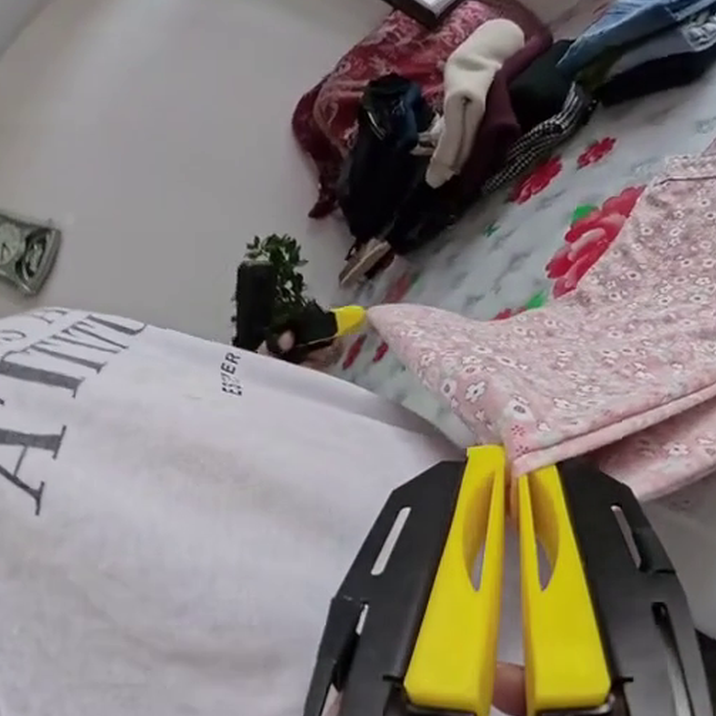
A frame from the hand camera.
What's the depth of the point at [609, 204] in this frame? 46.1 cm
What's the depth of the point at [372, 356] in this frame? 105.9 cm
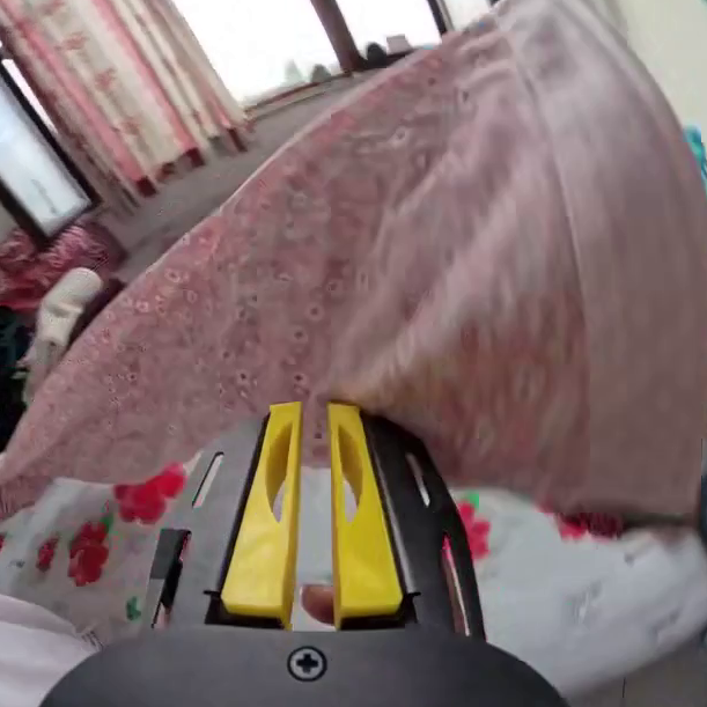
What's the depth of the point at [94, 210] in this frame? 150.6 cm
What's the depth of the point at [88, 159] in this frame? 120.8 cm
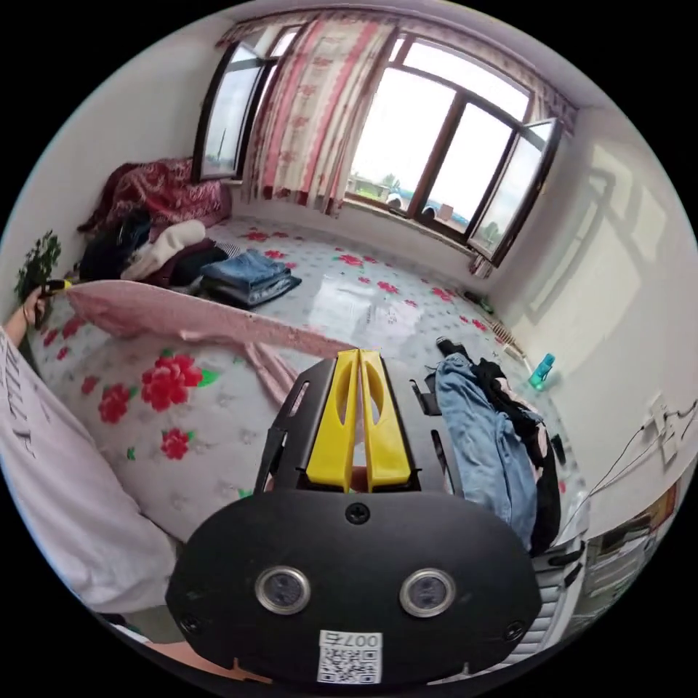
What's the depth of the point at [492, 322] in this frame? 146.1 cm
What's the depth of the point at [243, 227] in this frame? 137.1 cm
